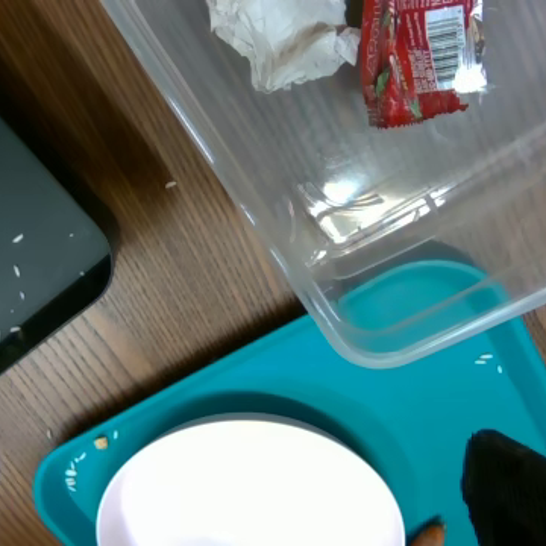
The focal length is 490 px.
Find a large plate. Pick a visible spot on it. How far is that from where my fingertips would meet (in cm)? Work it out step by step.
Where the fingertips would meet: at (225, 448), depth ~ 9.5 cm
Large plate: at (252, 486), depth ~ 30.3 cm
Ahead = object depth - fingertip depth = 30.3 - 9.5 = 20.8 cm
Right of the fingertips ~ 1.5 cm
Down from the fingertips ~ 9.7 cm
Straight-line distance = sqrt(ahead**2 + right**2 + down**2) = sqrt(20.8**2 + 1.5**2 + 9.7**2) = 23.0 cm
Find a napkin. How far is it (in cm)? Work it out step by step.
Pixel: (273, 37)
Edges: (229, 47), (357, 47)
Apparent span = 357 - 229 = 128 px
Actual span ~ 5.2 cm
Depth = focal length * actual span / apparent span = 490 * 5.2 / 128 = 19.9 cm
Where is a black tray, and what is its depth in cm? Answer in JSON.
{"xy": [32, 260], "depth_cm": 26.5}
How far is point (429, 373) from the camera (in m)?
0.277
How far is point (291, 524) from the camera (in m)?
0.312
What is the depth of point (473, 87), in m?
0.213
